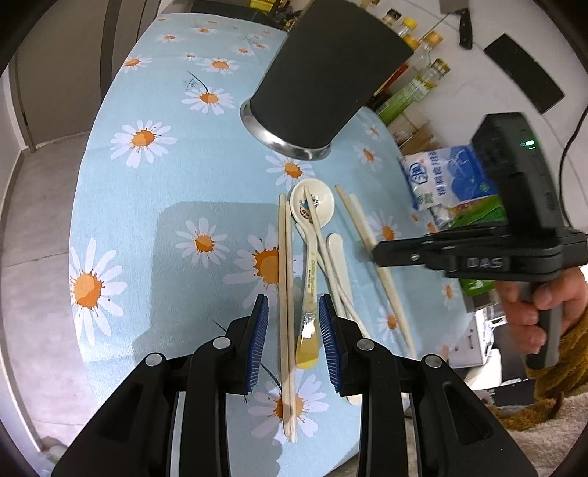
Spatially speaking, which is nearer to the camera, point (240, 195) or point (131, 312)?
point (131, 312)

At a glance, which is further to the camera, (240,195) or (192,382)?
(240,195)

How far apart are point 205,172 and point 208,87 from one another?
0.142m

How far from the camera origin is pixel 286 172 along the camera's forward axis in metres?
0.213

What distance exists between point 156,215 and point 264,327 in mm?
108

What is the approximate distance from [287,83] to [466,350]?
198.4cm

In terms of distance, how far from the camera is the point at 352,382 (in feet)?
0.200

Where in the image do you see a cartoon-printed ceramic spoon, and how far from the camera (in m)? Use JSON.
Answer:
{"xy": [325, 204], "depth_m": 0.205}

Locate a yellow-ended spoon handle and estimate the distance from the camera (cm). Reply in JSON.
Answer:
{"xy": [307, 338], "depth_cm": 15.0}

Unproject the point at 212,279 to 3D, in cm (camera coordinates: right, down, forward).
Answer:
(-5.6, 2.3, 14.4)

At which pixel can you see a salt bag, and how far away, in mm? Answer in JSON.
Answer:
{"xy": [441, 176], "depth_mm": 317}

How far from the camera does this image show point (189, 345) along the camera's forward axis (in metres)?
0.120

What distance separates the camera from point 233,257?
0.157 meters

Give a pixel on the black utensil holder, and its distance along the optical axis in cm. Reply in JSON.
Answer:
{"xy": [323, 73], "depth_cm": 14.7}

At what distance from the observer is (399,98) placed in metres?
0.351

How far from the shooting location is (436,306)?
0.843ft

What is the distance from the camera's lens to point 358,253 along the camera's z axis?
0.715ft

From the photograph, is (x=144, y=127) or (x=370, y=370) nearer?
(x=370, y=370)

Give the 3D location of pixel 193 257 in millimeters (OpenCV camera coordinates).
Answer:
(-69, 8, 142)

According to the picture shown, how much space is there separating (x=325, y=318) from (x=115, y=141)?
21.6 cm

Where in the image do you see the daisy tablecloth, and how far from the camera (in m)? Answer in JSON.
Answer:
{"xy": [154, 228], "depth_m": 0.135}

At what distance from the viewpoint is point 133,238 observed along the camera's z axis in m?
0.125
